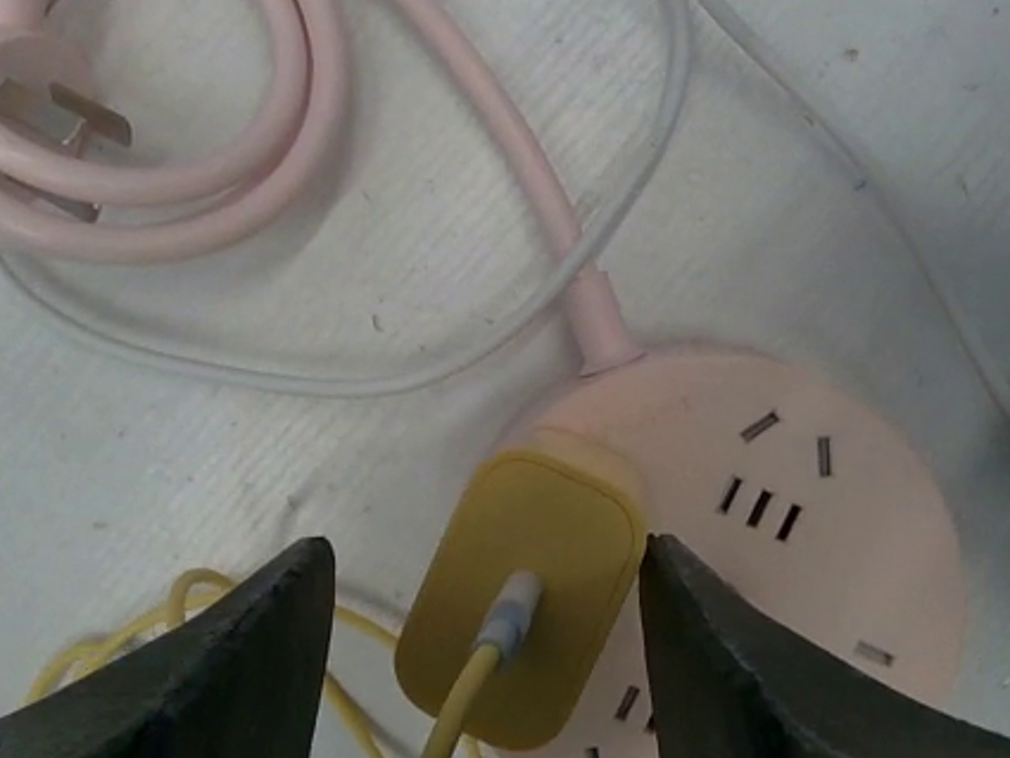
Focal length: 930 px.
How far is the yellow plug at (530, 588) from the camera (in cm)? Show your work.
Real size ~ 2.8 cm
Opposite edges: (440, 546), (612, 627)
Size in pixels = sqrt((612 - 440)**2 + (627 - 546)**2) = 190 px
Depth = focal length * real size / size in pixels = 930 * 2.8 / 190 = 13.7 cm
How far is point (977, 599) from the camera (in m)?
0.21
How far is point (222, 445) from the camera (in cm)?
20.4
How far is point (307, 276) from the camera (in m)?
0.20
